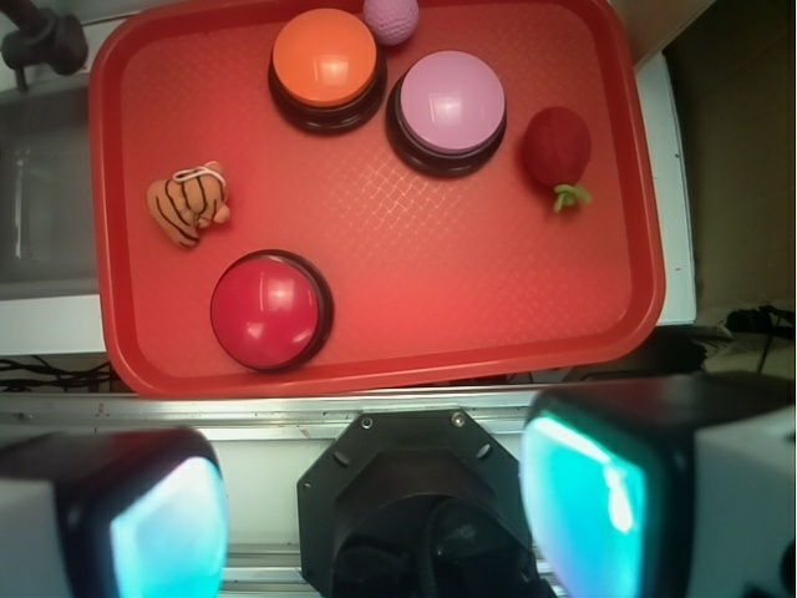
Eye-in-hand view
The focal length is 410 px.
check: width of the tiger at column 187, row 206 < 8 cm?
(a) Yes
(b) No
a
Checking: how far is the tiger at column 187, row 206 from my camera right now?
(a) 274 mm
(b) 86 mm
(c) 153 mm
a
